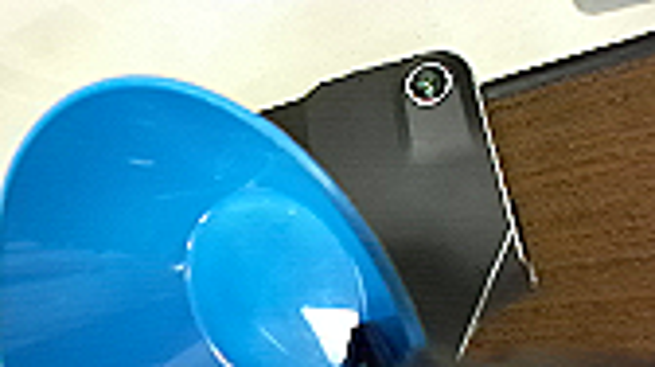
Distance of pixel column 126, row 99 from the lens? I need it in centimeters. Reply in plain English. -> Measured from the camera, pixel column 126, row 99 is 13 cm away.
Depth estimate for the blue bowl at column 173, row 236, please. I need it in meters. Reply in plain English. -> The estimated depth of the blue bowl at column 173, row 236 from the camera is 0.18 m.
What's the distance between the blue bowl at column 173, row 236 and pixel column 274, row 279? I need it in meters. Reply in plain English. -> The 3D distance between the blue bowl at column 173, row 236 and pixel column 274, row 279 comes to 0.06 m.
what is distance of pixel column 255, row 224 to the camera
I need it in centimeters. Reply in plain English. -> Along the camera's viewing axis, pixel column 255, row 224 is 17 cm out.
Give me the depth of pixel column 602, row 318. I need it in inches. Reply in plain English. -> In camera coordinates, pixel column 602, row 318 has a depth of 23 in.
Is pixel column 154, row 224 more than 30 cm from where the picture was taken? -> No
